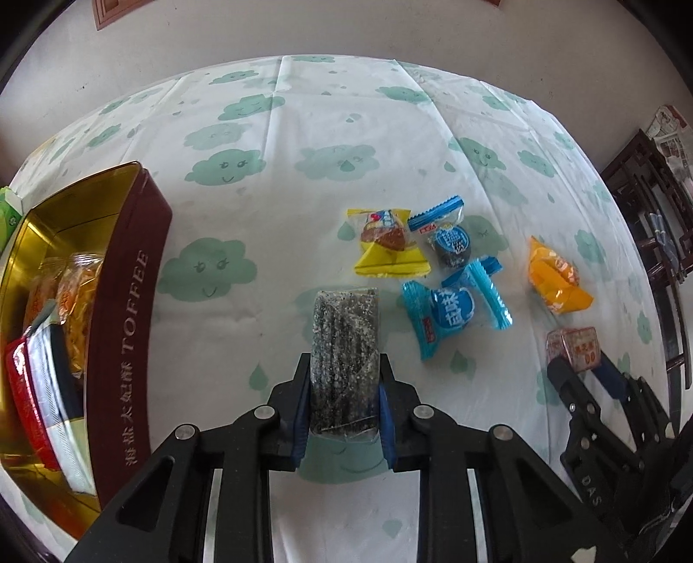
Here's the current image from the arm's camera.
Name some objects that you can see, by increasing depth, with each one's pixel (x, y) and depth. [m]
white and blue packet: [435, 315], 0.131 m
orange wrapped candy: [556, 279], 0.136 m
yellow wrapped candy: [388, 248], 0.139 m
white and blue packet: [439, 226], 0.158 m

